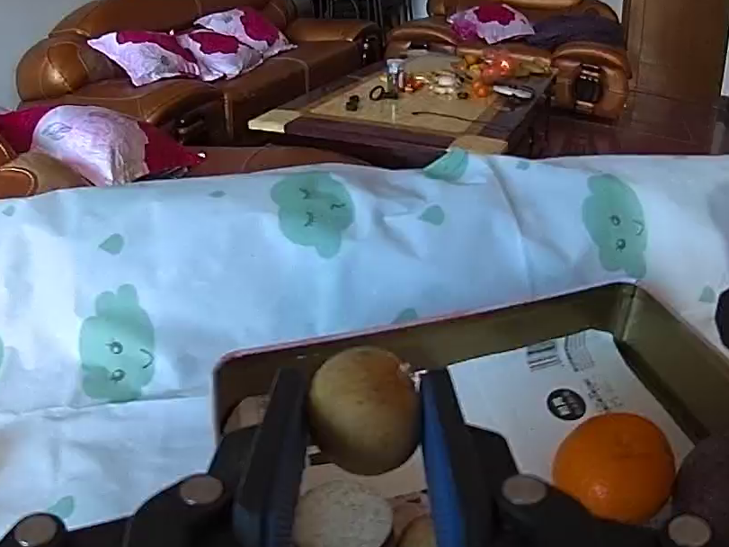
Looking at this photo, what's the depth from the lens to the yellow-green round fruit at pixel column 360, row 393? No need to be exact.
0.11 metres
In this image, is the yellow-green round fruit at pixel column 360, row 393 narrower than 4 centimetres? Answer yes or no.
Yes
